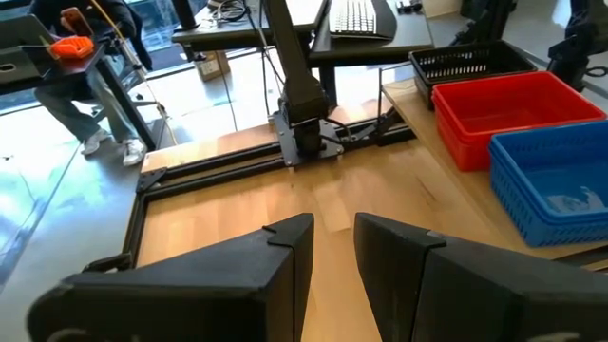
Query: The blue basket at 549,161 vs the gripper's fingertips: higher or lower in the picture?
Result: The blue basket at 549,161 is higher in the picture.
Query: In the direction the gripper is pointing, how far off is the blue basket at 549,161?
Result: Roughly 25.4cm.
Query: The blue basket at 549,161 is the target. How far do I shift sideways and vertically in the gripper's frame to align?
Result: Go 28.1cm right and 5.6cm down.
